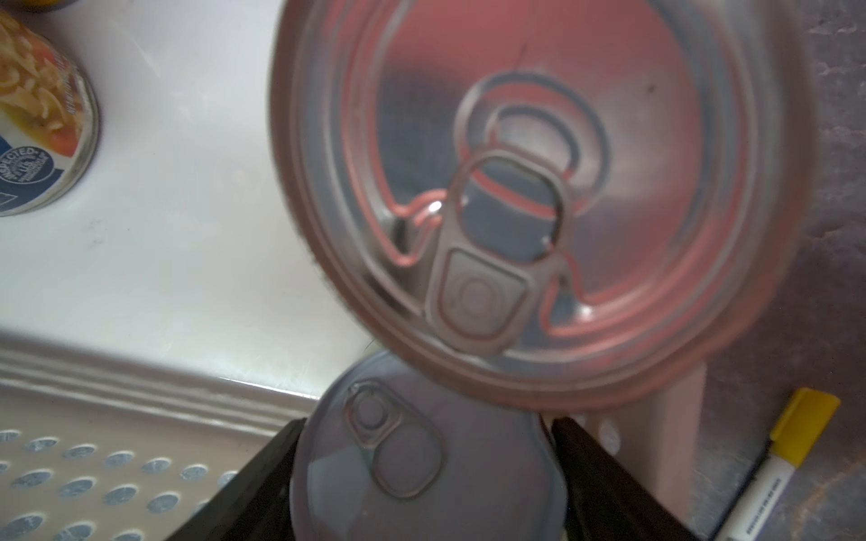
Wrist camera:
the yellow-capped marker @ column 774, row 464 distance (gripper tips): 197 mm
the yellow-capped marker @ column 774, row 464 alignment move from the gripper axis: 180 mm to the right, 70 mm down
